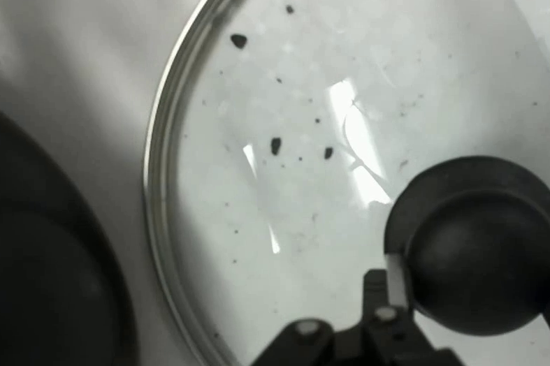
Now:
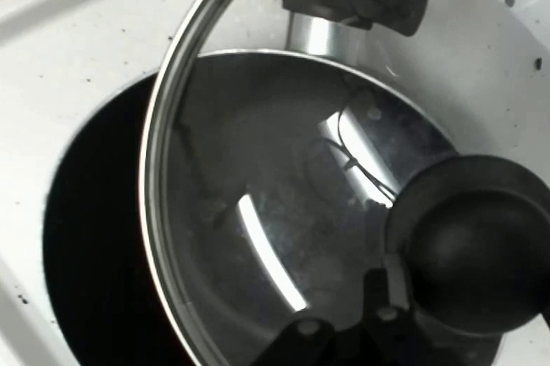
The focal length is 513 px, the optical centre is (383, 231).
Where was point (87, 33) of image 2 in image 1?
out of view
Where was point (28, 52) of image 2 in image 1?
out of view
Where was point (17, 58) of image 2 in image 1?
out of view
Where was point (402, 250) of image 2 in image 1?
moved
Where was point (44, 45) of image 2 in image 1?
out of view
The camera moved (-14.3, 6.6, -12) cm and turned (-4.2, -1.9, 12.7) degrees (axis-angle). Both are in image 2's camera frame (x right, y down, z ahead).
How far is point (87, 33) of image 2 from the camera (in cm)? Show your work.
In image 1: out of view, so can't triangulate
Depth ≈ 32.6 cm
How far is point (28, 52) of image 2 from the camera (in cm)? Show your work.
In image 1: out of view, so can't triangulate
Depth ≈ 33.0 cm
